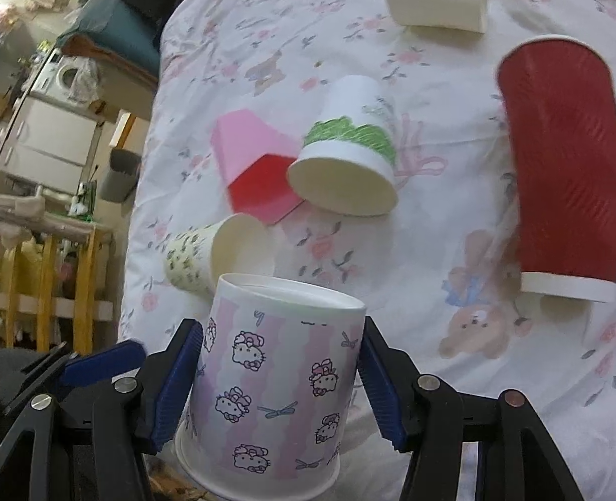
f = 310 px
Hello Kitty cup position in the image:
<274, 378>
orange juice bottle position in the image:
Can't see any orange juice bottle
direct distance point <282, 269>–point <462, 282>:
0.135 meters
